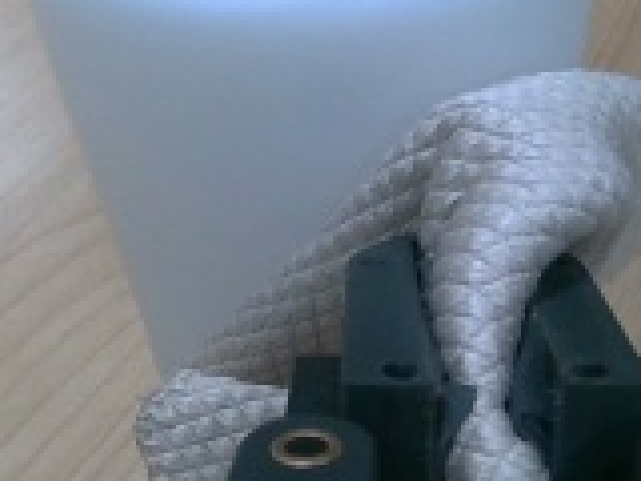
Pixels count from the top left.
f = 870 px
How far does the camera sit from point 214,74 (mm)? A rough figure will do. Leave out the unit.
106

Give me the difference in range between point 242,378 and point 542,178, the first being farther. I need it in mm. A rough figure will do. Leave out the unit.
33

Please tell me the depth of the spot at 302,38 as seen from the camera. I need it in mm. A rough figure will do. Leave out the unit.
101

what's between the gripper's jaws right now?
a light grey textured cloth

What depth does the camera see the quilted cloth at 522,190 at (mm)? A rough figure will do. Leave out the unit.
94

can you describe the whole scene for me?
a dark gripper is pinching a light grey cloth with a quilted-looking texture. behind it is a smooth, pale grey-blue surface with a bright patch at the top. light wood with visible grain shows at the sides.

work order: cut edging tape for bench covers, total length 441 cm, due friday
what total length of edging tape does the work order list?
the work order lists 441 cm of edging tape.

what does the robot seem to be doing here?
it seems to be picking up or moving a piece of fabric.

